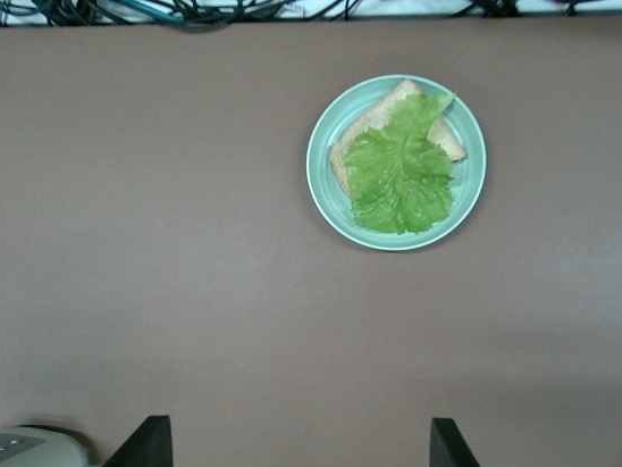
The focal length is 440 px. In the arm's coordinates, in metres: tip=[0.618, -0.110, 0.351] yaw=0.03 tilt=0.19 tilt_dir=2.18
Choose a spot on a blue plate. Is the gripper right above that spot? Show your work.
Blue plate: at (349, 107)
Going straight down, the gripper lands at: (353, 352)
Gap right in the image ≈ 0.003 m
Gap up in the image ≈ 0.284 m
Image right, in the arm's axes = (cos(yaw), sin(yaw)) = (cos(0.03), sin(0.03)) = (1.000, 0.030)
Image up, in the arm's axes = (-sin(yaw), cos(yaw)) = (-0.030, 1.000)
Move = gap right * image right + gap up * image up = 0.003 * (1.000, 0.030) + 0.284 * (-0.030, 1.000) = (-0.006, 0.284) m
Target = tip + move = (0.618, -0.110) + (-0.006, 0.284) = (0.612, 0.174) m
Length of the move = sqrt((-0.006)^2 + 0.284^2) = 0.284 m
Lined up (within 0.02 m)? 0.284 >= 0.02, so no
